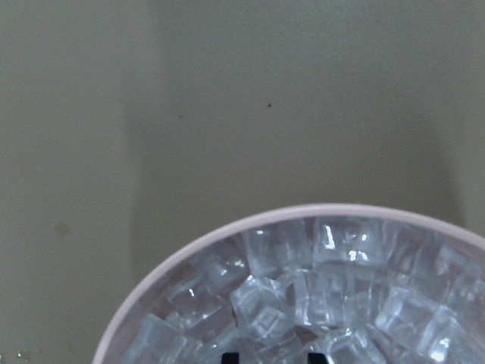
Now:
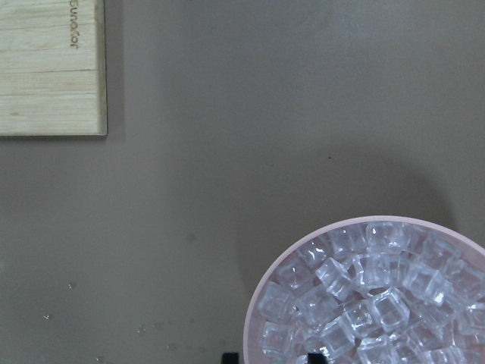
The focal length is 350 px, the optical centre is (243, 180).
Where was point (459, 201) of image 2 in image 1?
[466, 177]
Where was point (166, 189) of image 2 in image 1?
[21, 153]
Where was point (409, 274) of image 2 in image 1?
[388, 305]
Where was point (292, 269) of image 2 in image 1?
[190, 292]
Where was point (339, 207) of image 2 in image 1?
[283, 184]
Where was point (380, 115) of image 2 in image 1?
[350, 37]
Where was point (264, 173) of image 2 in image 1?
[170, 129]
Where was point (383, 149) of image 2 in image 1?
[354, 92]
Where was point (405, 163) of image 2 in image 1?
[386, 116]
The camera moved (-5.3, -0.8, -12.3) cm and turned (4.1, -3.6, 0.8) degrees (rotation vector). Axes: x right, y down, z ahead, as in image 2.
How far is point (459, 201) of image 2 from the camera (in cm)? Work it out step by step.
In image 1: (466, 177)
Lens distortion: small
Corrected for the turn = (466, 177) rotated by (-4.1, 3.6, -0.8) degrees = (499, 199)
Parallax in x = 499 − 459 = 40 px
Pixels from centre = 499 − 243 = 256 px
Depth = (focal length × move right − pixels from centre × move ahead) / parallax = (350 × (-5.3) − 256 × (-12.3)) / 40 = (-1855 − (-3148.8)) / 40 = 1293.8 / 40 = 32.3 cm
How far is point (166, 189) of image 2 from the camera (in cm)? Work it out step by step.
In image 1: (21, 153)
Lens distortion: small
Corrected for the turn = (21, 153) rotated by (-4.1, 3.6, -0.8) degrees = (51, 181)
Parallax in x = 51 − 166 = -115 px
Pixels from centre = 51 − 243 = -192 px
Depth = (focal length × move right − pixels from centre × move ahead) / parallax = (350 × (-5.3) − (-192) × (-12.3)) / (-115) = (-1855 − 2361.6) / (-115) = -4216.6 / (-115) = 36.7 cm
